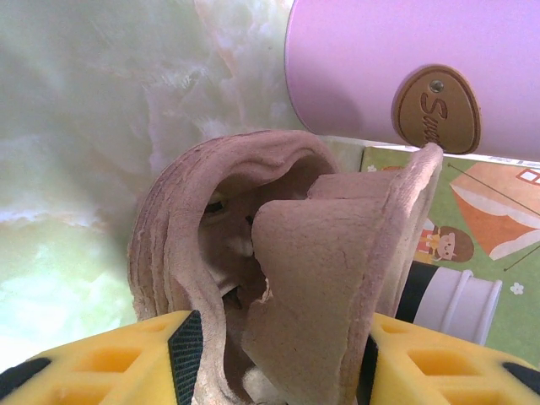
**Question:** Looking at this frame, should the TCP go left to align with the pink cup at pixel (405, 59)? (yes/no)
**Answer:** No.

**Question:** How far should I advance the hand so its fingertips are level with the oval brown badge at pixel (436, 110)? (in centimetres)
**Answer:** 8.9 centimetres.

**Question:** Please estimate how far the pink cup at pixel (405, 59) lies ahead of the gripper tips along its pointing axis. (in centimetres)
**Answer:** 9.7 centimetres.

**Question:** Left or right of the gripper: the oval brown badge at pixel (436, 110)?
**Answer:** Right.

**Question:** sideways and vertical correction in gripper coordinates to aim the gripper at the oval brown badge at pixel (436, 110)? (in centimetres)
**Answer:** Right by 7.5 centimetres / up by 3.4 centimetres.

